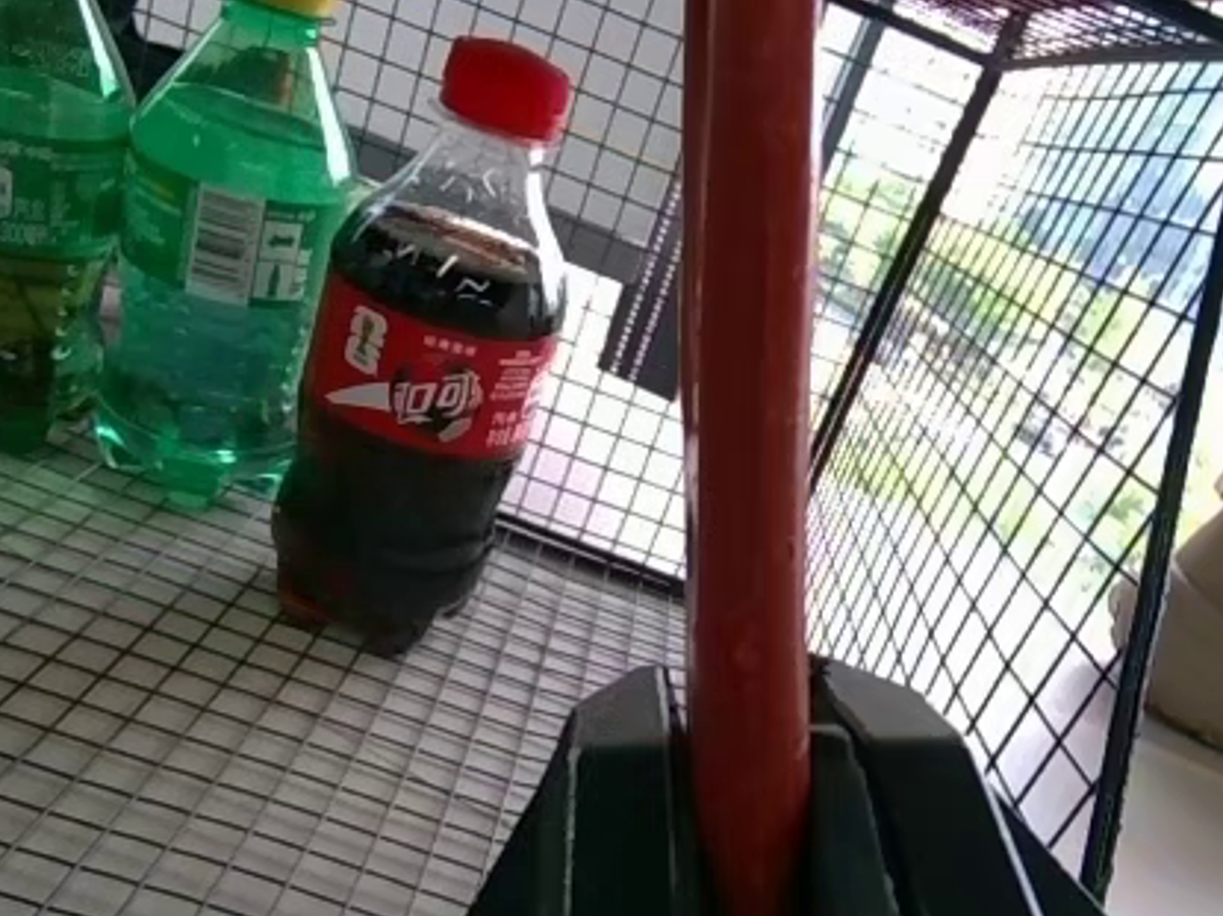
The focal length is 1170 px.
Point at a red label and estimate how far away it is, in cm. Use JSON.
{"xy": [428, 387], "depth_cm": 27.7}
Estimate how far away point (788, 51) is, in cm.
6.9
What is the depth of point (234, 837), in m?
0.240
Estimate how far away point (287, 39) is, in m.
0.301
